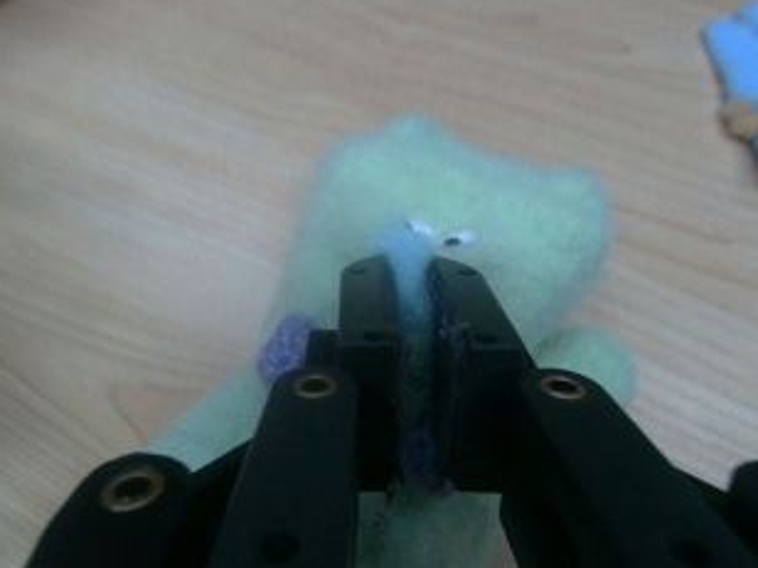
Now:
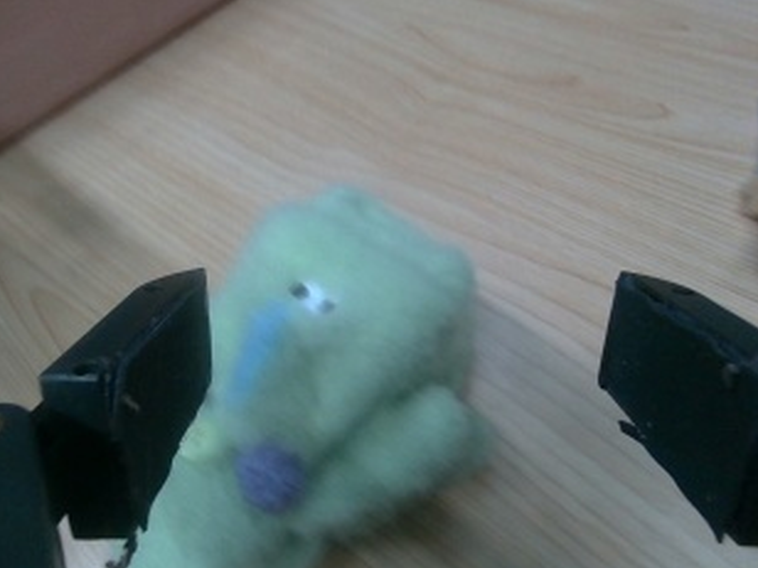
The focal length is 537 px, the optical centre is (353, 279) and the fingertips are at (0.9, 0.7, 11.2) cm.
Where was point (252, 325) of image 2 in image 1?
[393, 266]
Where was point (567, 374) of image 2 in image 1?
[637, 302]
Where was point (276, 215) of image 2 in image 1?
[343, 147]
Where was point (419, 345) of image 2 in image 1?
[578, 282]
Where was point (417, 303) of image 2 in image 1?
[563, 233]
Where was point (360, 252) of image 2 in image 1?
[477, 180]
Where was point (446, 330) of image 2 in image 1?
[596, 261]
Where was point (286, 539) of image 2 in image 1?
[458, 514]
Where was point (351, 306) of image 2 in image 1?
[489, 242]
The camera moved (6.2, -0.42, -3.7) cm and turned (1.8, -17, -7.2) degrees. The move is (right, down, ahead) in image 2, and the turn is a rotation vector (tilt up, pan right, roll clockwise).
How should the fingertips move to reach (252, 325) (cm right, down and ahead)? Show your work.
In image 1: (393, 266)
Lens distortion: small
With the camera's turn undone = (393, 266) rotated by (-1.8, 17, 7.2) degrees = (562, 299)
Parallax in x = 562 - 252 = 310 px
Pixels from centre = 562 - 353 = 209 px
Depth = (focal length * move right - pixels from centre * move ahead) / parallax = (537 * 6.2 - 209 * (-3.7)) / 310 = (3329.4 - (-773.3)) / 310 = 4102.7 / 310 = 13.2 cm
Right of the camera = (x - centre x) * depth / focal length = (252 - 353) * 13.2 / 537 = -2.5 cm
Down from the camera = (y - centre y) * depth / focal length = (325 - 279) * 13.2 / 537 = 1.1 cm
Offset = (right, down, depth) - fingertips = (-2.5, 1.1, 13.2) - (0.9, 0.7, 11.2) = (-3.4, 0.4, 2.0) cm
Between the fingers? no
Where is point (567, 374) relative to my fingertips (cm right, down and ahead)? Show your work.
In image 1: (637, 302)
Lens distortion: small
With the camera's turn undone = (637, 302) rotated by (-1.8, 17, 7.2) degrees = (880, 383)
Parallax in x = 880 - 567 = 313 px
Pixels from centre = 880 - 353 = 527 px
Depth = (focal length * move right - pixels from centre * move ahead) / parallax = (537 * 6.2 - 527 * (-3.7)) / 313 = (3329.4 - (-1949.9)) / 313 = 5279.3 / 313 = 16.9 cm
Right of the camera = (x - centre x) * depth / focal length = (567 - 353) * 16.9 / 537 = 6.7 cm
Down from the camera = (y - centre y) * depth / focal length = (374 - 279) * 16.9 / 537 = 3.0 cm
Offset = (right, down, depth) - fingertips = (6.7, 3.0, 16.9) - (0.9, 0.7, 11.2) = (5.8, 2.3, 5.7) cm
Between the fingers? no
